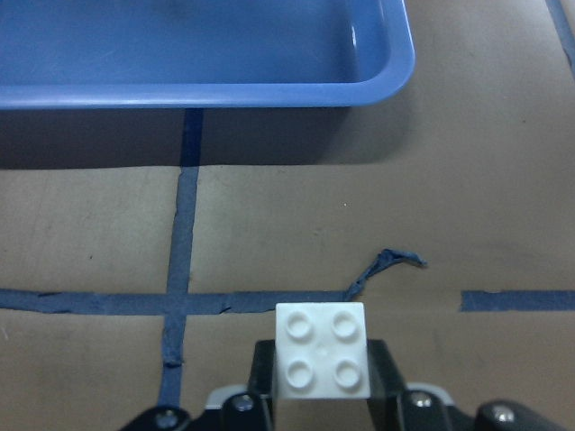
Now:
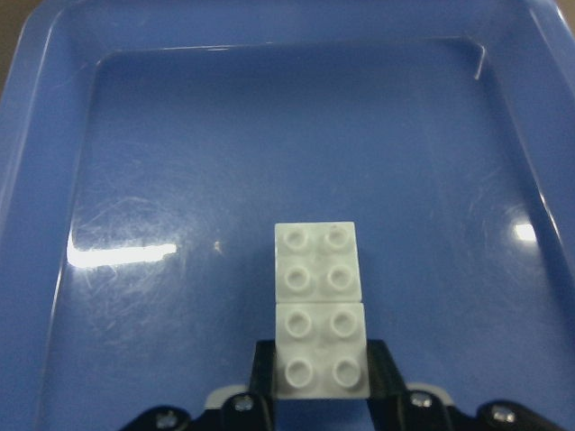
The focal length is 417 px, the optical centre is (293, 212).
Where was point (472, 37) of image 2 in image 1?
out of view
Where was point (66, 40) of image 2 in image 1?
out of view
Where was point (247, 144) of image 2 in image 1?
out of view
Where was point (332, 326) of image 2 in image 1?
moved
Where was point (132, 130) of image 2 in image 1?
out of view
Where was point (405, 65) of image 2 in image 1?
out of view
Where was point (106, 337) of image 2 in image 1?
out of view
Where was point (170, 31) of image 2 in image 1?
out of view
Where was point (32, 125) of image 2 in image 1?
out of view
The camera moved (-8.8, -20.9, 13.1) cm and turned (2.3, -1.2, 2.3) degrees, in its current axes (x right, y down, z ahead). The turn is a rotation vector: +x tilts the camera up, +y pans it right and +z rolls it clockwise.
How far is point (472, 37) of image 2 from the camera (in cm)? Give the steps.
In image 1: out of view, so can't triangulate
Estimated depth ≈ 23.7 cm
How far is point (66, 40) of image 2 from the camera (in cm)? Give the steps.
In image 1: out of view, so can't triangulate
Estimated depth ≈ 20.9 cm
